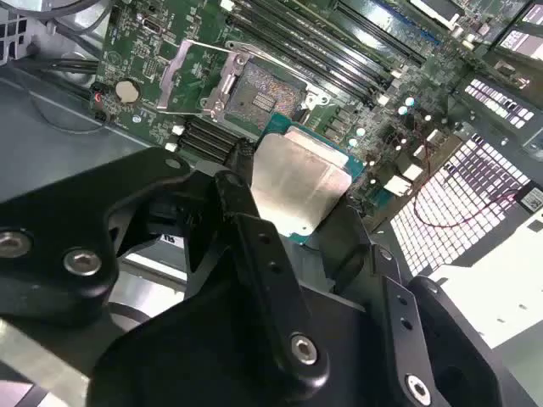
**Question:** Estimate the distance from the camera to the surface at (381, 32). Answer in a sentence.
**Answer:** Measured from the camera, the surface at (381, 32) is 10.6 inches away.

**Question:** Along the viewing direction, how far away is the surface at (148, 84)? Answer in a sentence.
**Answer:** The camera sees the surface at (148, 84) at a depth of 11.9 inches.

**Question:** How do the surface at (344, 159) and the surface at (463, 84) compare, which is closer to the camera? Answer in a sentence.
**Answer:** Looking at the surface at (344, 159) and the surface at (463, 84), the camera sits closer to the surface at (344, 159).

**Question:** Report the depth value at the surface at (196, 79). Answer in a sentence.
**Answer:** The estimated depth of the surface at (196, 79) from the camera is 11.7 inches.

